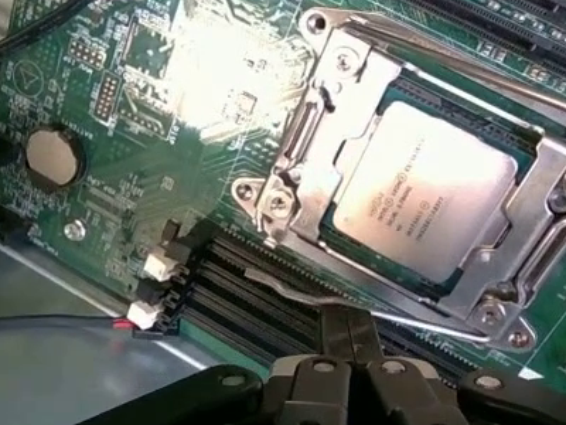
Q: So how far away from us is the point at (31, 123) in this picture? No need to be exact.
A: approx. 8 inches
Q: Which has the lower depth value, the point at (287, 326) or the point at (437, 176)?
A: the point at (437, 176)
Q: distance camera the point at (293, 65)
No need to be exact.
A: approx. 6 inches
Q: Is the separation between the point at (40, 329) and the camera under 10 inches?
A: yes
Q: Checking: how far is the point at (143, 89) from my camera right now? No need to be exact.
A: approx. 7 inches
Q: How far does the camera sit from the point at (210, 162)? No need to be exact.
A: approx. 7 inches
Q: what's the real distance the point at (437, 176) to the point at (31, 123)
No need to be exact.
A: approx. 5 inches
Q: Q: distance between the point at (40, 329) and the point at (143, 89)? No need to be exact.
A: approx. 3 inches
